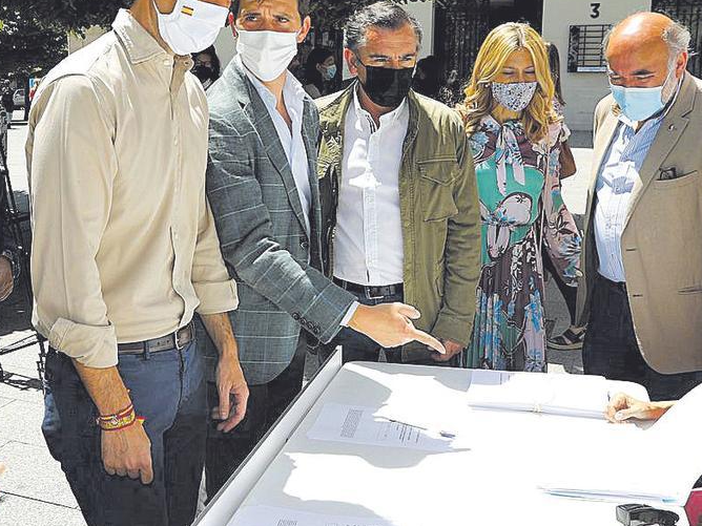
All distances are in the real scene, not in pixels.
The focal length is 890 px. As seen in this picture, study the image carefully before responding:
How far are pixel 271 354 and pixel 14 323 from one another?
446 cm

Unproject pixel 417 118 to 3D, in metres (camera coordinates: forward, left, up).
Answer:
(2.94, -0.22, 0.48)

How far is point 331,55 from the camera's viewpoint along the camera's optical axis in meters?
10.7

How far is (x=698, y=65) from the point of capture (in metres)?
20.5

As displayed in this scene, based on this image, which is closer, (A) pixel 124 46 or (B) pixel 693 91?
(A) pixel 124 46

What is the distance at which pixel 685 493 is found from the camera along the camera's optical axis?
1.82 meters

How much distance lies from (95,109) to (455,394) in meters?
1.22

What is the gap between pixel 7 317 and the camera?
6.63 meters

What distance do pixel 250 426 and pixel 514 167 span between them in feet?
4.86

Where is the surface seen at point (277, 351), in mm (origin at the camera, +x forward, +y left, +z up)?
(2649, 219, -264)

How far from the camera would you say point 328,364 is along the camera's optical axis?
2.56 meters

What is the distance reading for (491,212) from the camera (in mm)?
3405

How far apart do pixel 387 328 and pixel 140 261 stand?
666 millimetres

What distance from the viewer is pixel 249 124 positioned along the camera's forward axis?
250 centimetres

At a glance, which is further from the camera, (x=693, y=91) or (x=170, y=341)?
(x=693, y=91)

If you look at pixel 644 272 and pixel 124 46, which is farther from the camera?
pixel 644 272

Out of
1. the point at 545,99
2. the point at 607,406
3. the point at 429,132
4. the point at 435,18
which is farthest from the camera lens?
the point at 435,18

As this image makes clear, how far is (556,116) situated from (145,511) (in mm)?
2947

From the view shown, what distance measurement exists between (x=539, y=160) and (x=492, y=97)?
1.02 ft

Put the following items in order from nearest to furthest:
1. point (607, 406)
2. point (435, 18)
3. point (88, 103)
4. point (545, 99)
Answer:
1. point (88, 103)
2. point (607, 406)
3. point (545, 99)
4. point (435, 18)

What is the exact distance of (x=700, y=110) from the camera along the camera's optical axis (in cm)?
297

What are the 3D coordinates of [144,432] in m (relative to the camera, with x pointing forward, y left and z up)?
(2.04, 0.48, -0.39)

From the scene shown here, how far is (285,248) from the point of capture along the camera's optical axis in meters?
2.56
